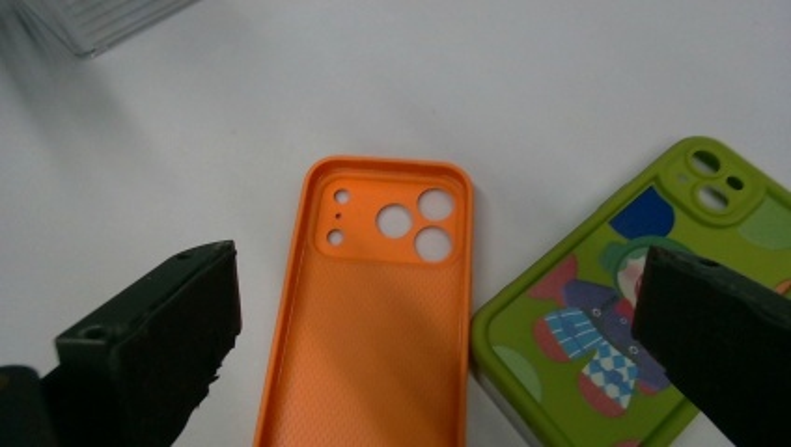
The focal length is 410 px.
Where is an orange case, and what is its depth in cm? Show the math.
Pixel: (374, 308)
Opposite edges: (283, 300), (471, 308)
Size in pixels = sqrt((471 - 283)^2 + (308 - 300)^2) = 188 px
Actual size: about 7.7 cm
Distance from the camera = focal length * actual size / size in pixels = 410 * 7.7 / 188 = 16.8 cm
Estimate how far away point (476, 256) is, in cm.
17.9
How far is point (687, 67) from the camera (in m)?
0.21
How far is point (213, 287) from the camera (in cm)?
7.6
